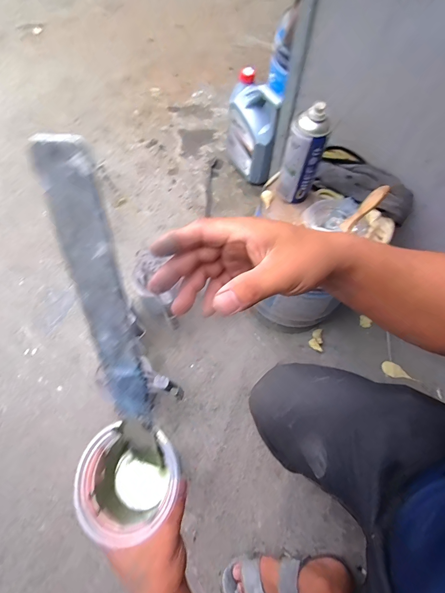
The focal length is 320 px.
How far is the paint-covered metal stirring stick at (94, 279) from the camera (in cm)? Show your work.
Endpoints: (53, 134), (159, 461)
Actual span ≈ 24.1 cm
Span in pixels = √((159 − 53)² + (461 − 134)²) = 344 px
Distance = focal length × actual span ÷ span in pixels = 320 × 24.1 ÷ 344 = 22.4 cm
